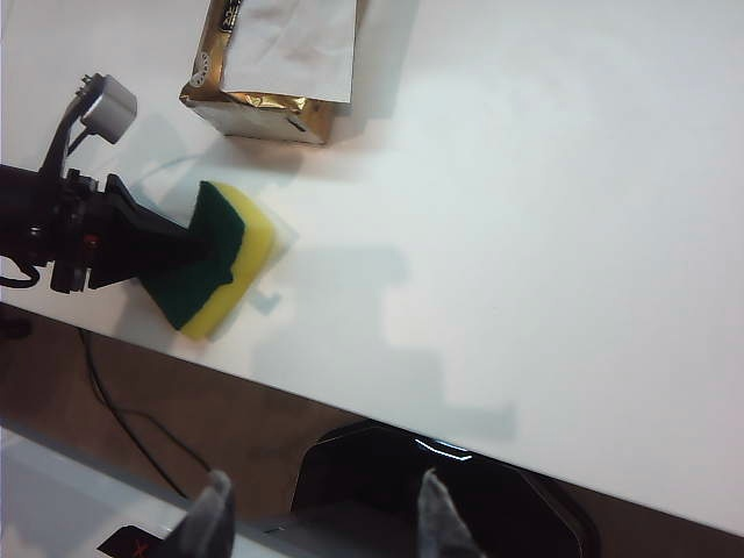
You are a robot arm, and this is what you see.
**What tool-frame translation puts the tip on the tissue pack seen at (273, 70)?**
left 66 millimetres, up 16 millimetres, forward 303 millimetres

**By how much should the gripper move forward to bring its tips level with the sponge seen at (222, 267)?**
~259 millimetres

**Left/right offset of the sponge seen at (222, 267) with respect to the end effector?**
left 107 millimetres

